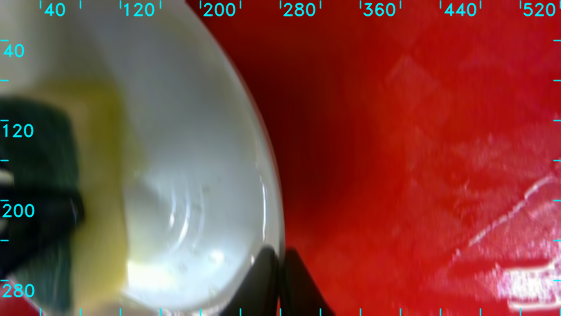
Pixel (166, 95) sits 10.5 cm from the camera.
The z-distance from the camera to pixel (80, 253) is 12.0 cm.
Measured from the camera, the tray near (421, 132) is 8.3 cm away.
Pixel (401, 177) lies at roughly 8.9 cm from the camera.
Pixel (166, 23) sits 9.8 cm from the camera.
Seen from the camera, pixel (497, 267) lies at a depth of 8.7 cm.
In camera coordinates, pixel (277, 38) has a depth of 9.0 cm.
